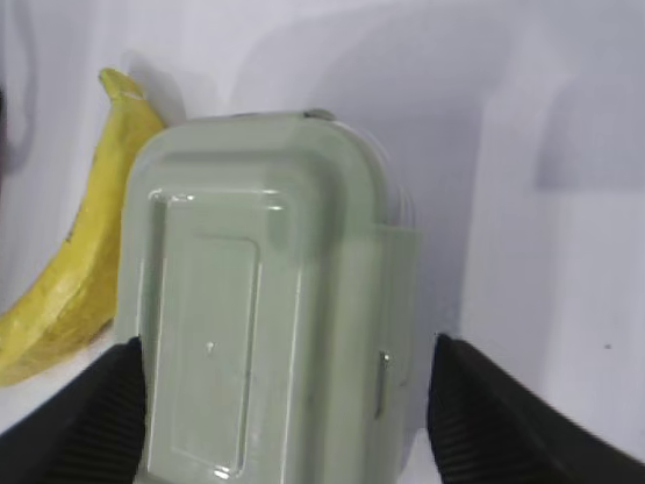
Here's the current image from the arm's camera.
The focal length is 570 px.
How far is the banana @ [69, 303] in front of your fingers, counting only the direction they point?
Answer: 12.9 cm
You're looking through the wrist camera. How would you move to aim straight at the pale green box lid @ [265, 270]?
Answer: left 0.4 cm, then up 0.3 cm
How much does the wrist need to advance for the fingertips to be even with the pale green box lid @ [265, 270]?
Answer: 4.7 cm
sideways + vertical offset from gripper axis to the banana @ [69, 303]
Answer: left 9.4 cm, then down 5.2 cm
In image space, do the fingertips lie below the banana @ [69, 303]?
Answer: yes
